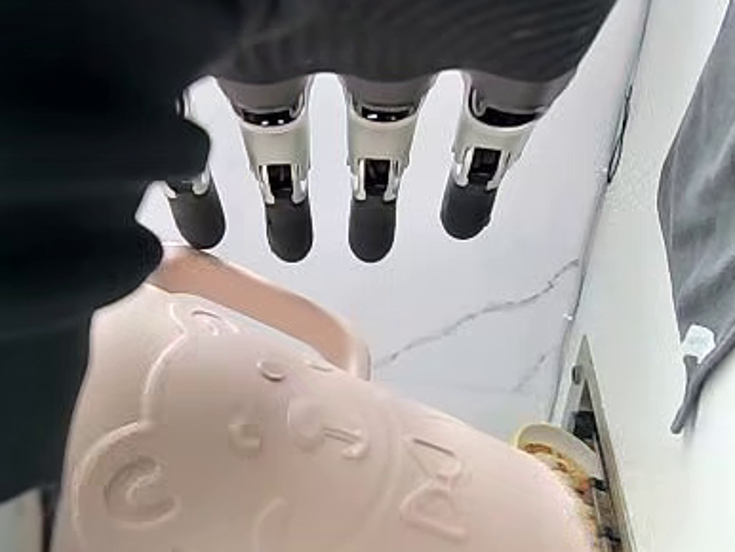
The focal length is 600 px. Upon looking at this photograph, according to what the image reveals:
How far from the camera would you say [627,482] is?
21.04 inches

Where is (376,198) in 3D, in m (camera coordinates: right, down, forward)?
(0.002, -0.021, 0.171)

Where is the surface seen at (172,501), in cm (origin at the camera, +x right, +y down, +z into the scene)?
(-2.6, 3.0, 7.6)

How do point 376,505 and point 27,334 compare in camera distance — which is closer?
point 27,334

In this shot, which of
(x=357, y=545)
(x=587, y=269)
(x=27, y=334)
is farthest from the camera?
(x=587, y=269)

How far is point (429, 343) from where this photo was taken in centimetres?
93.3

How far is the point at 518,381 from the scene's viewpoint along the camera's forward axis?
0.942 meters

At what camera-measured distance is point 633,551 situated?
496 millimetres

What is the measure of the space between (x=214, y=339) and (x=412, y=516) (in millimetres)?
40

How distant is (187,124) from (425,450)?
0.051 m

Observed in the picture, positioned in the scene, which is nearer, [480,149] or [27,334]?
[27,334]

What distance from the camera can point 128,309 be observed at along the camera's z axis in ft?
0.293

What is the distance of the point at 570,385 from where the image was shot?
84.1 cm

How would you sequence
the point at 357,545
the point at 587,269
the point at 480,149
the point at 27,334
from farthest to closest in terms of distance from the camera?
1. the point at 587,269
2. the point at 480,149
3. the point at 357,545
4. the point at 27,334

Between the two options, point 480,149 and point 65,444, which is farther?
point 480,149

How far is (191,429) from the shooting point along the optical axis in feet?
0.261

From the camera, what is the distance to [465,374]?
95.0cm

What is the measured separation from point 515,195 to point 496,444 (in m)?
0.751

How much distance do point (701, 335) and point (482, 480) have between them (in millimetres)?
377

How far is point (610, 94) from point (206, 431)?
754mm

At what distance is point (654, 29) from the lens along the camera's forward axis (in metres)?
0.661

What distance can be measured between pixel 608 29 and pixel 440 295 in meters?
0.383

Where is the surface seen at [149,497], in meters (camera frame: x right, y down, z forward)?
(-0.029, 0.030, 0.076)
